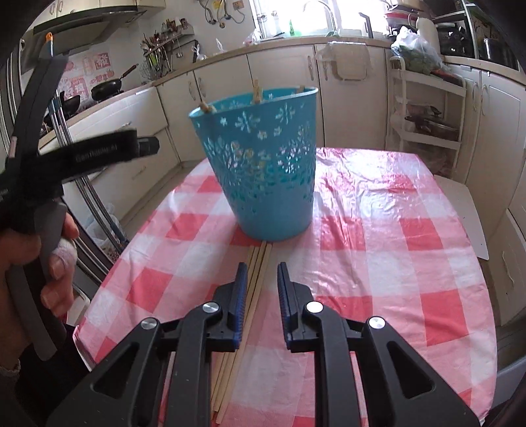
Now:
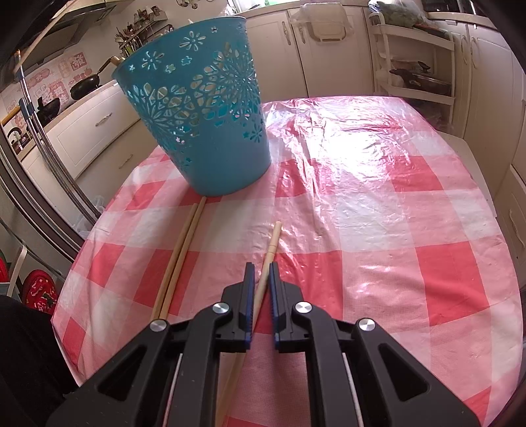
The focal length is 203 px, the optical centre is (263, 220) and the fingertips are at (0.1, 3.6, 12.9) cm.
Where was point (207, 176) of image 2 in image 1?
[264, 225]
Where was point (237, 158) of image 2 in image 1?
[294, 214]
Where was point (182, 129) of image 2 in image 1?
[258, 187]
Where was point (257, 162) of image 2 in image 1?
[306, 217]
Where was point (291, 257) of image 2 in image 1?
[336, 299]
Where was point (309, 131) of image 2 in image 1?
[342, 188]
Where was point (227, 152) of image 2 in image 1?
[289, 210]
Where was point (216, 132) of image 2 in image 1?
[285, 194]
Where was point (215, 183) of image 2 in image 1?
[269, 231]
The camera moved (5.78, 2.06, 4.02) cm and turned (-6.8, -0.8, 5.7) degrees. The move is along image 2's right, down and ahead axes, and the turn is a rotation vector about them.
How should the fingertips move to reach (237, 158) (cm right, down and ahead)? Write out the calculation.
Match in image 1: (294, 214)
Lens distortion: small
Corrected for the turn = (294, 214) rotated by (6.8, 0.8, -5.7) degrees = (295, 186)
Parallax in x = 295 - 237 = 58 px
Pixels from centre = 295 - 263 = 32 px
Depth = (focal length * move right - pixels from centre * move ahead) / parallax = (203 * 5.78 - 32 * 4.02) / 58 = (1173.34 - 128.64) / 58 = 1044.7 / 58 = 18.0 cm
Right of the camera: about -2.3 cm
Down from the camera: about -5.7 cm
From the fingertips = (right, down, depth) - fingertips = (-2.3, -5.7, 18.0) - (0.1, 3.6, 12.9) = (-2.4, -9.3, 5.1) cm
Between the fingers? no
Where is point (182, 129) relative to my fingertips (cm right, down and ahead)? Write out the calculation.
Match in image 1: (258, 187)
Lens distortion: too large to triangulate
Depth: about 14.0 cm
Right of the camera: about -6.4 cm
Down from the camera: about -7.2 cm
From the fingertips = (right, down, depth) - fingertips = (-6.4, -7.2, 14.0) - (0.1, 3.6, 12.9) = (-6.5, -10.8, 1.1) cm
Between the fingers? no
